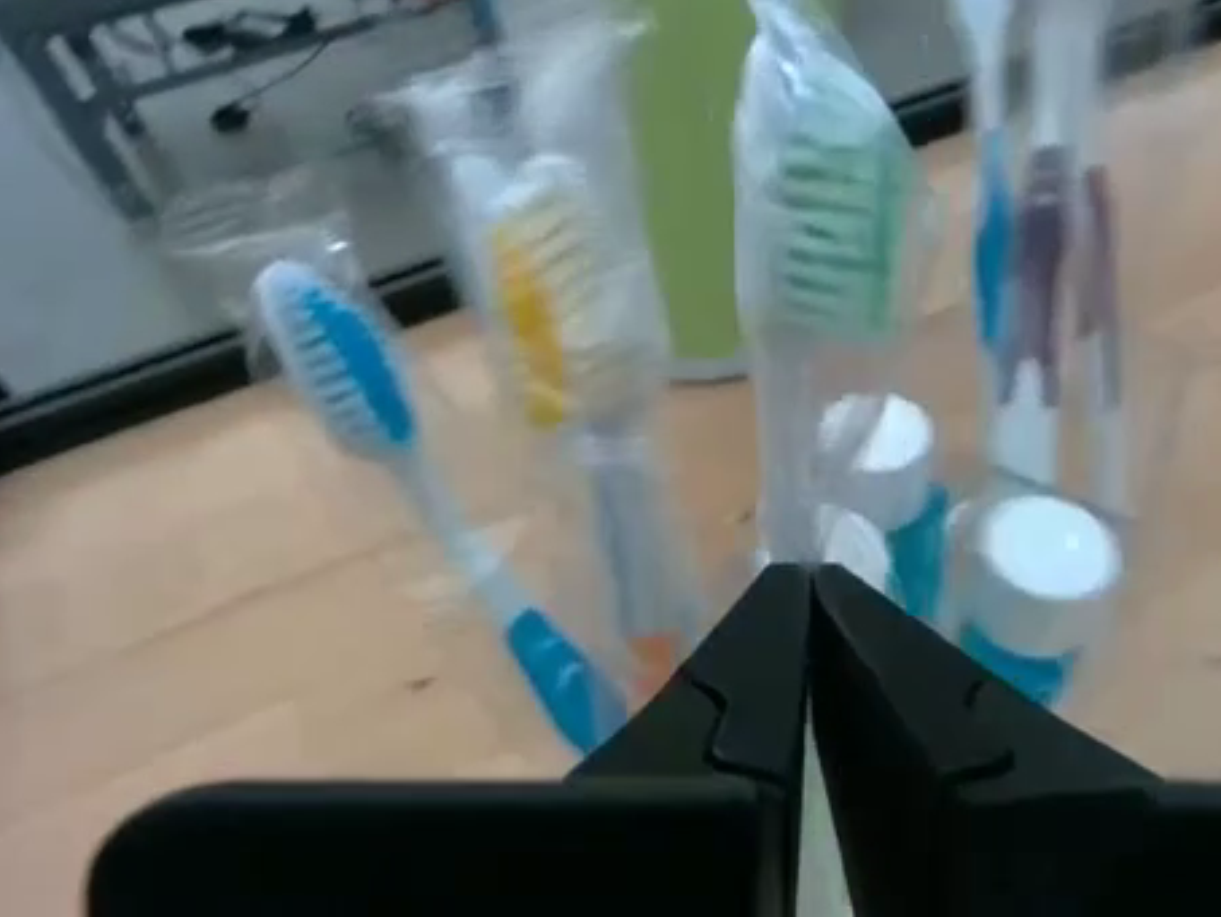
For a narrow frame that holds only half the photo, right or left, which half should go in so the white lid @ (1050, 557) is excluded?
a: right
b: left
b
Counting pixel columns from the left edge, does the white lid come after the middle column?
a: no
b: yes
b
